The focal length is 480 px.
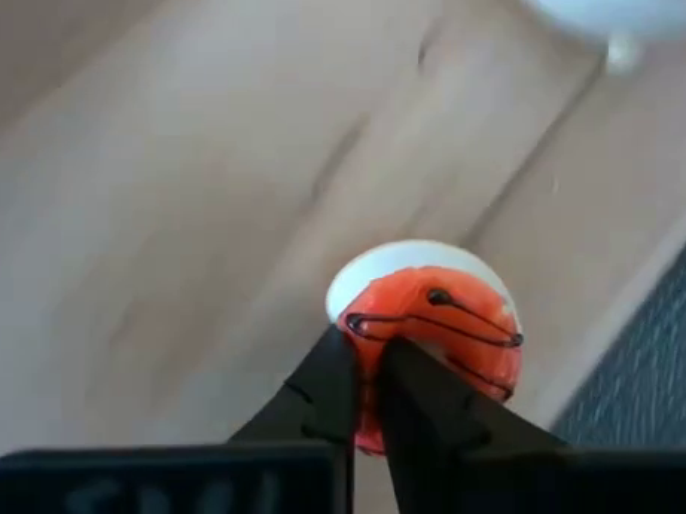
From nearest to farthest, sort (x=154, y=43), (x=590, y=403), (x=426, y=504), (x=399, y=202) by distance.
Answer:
1. (x=426, y=504)
2. (x=154, y=43)
3. (x=399, y=202)
4. (x=590, y=403)

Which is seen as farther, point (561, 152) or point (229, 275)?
point (561, 152)

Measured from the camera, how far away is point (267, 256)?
0.109m

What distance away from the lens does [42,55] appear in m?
0.087

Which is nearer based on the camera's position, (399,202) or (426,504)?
(426,504)

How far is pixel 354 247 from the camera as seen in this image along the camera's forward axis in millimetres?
116

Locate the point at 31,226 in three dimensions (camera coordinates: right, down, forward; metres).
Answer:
(-0.060, -0.006, 0.091)

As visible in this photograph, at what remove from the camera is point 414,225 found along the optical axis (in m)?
0.121

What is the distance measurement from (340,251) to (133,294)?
0.047 meters

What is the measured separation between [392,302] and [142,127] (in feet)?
0.200

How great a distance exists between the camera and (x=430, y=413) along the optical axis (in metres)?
0.068

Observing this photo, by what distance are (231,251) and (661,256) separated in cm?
13.4

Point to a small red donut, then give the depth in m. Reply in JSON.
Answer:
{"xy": [433, 327], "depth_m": 0.099}

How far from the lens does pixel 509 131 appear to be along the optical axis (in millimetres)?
125

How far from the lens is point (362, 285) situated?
0.327 ft

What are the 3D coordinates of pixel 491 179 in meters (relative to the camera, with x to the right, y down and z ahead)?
(0.038, -0.020, 0.126)

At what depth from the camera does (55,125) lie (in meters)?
0.089

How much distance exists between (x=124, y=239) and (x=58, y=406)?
0.038 m
